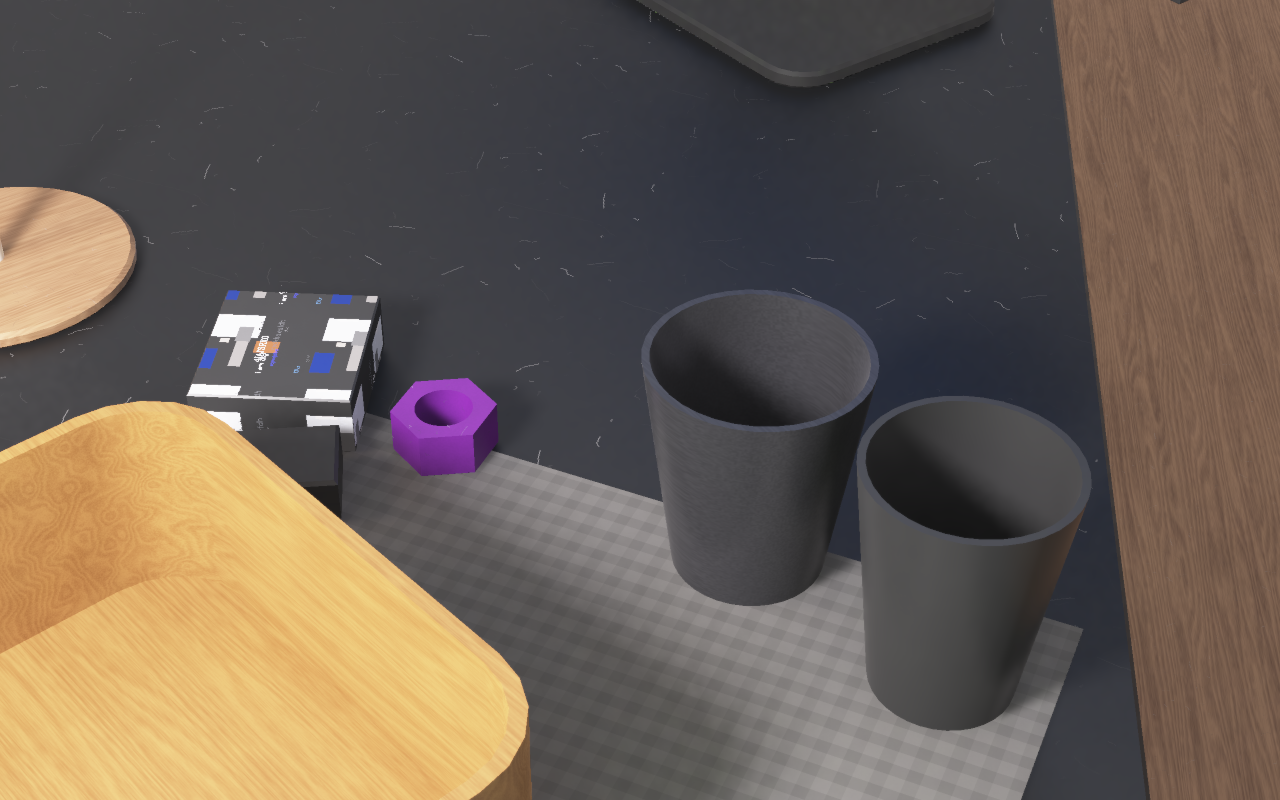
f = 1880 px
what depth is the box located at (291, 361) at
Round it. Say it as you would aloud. eighty centimetres
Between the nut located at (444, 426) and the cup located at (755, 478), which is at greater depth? the nut
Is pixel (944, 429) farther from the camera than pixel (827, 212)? no
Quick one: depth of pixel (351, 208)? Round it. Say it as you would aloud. ninety-four centimetres
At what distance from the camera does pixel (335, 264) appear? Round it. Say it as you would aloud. ninety centimetres
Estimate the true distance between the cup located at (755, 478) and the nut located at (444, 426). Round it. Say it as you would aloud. sixteen centimetres
